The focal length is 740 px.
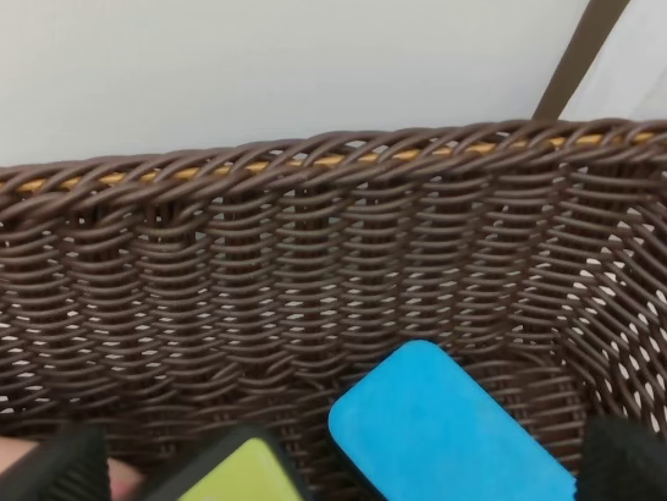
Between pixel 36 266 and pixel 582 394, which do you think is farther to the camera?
pixel 582 394

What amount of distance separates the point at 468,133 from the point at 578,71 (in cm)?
5.9

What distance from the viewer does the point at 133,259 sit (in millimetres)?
227

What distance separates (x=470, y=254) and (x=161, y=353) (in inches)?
4.43

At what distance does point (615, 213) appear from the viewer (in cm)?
24.6

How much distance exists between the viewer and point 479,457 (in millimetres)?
241

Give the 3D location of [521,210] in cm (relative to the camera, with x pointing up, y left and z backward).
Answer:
(1.3, -6.0, -24.1)

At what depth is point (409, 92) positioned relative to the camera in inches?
10.21

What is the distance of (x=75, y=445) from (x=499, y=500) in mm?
166

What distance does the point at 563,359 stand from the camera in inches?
11.38

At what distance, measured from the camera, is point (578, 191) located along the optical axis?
23.8cm

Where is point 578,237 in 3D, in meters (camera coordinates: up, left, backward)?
(0.004, -0.082, -0.252)

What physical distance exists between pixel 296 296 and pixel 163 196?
0.205 feet

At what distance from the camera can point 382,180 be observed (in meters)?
0.220

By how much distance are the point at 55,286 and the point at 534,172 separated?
0.152 m

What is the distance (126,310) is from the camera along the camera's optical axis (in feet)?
0.798

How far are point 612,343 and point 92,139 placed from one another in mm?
199

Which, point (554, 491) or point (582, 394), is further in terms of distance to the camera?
point (582, 394)

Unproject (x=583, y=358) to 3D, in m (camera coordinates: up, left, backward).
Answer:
(-0.040, -0.093, -0.282)

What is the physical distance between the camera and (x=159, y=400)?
26.7 centimetres

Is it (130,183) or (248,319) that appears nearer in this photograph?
(130,183)
